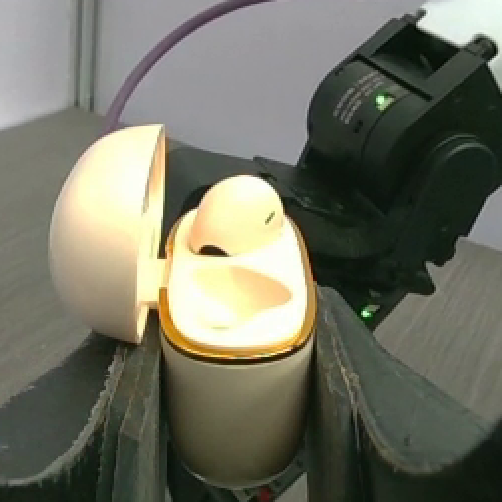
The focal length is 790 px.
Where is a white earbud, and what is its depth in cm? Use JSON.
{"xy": [242, 210], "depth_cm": 12.5}
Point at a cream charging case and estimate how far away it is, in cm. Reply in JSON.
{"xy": [238, 311], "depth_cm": 10.8}
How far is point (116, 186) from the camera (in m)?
0.102
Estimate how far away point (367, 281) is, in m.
0.321
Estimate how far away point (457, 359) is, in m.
0.634
